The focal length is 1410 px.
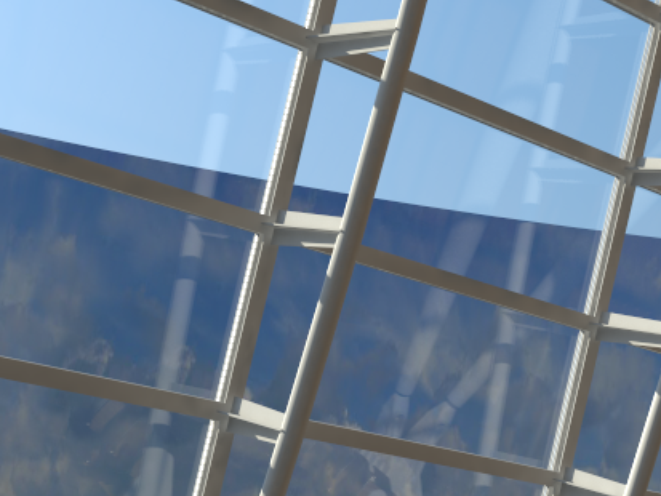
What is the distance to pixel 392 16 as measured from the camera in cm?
879

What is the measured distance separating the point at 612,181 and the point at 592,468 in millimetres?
2045

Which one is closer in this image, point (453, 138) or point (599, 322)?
point (453, 138)

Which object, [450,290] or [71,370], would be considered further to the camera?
[450,290]

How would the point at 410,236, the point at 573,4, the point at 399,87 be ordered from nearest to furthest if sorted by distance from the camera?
1. the point at 399,87
2. the point at 410,236
3. the point at 573,4

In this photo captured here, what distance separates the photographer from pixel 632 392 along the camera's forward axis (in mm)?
10085

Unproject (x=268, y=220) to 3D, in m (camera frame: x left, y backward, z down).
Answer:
(0.36, -8.30, -0.16)

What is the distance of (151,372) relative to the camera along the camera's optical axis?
8.02 m

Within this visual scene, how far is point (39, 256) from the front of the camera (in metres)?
7.65

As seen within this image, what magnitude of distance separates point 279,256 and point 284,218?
293mm

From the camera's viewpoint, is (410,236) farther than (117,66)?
Yes

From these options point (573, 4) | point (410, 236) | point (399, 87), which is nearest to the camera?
point (399, 87)

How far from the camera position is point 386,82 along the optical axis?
7616 millimetres

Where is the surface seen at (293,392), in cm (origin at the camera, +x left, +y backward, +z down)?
(20, -760, 78)

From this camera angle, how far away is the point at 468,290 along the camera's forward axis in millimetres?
9116

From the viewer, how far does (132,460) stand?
7991mm

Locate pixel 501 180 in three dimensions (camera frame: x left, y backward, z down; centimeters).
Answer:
(-113, -932, -45)

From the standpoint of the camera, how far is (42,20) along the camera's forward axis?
761cm

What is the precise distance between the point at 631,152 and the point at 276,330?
304 centimetres

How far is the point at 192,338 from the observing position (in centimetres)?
816

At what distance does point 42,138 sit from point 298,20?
1.72 meters

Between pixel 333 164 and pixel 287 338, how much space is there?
3.57 feet

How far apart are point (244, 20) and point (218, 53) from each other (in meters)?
0.24
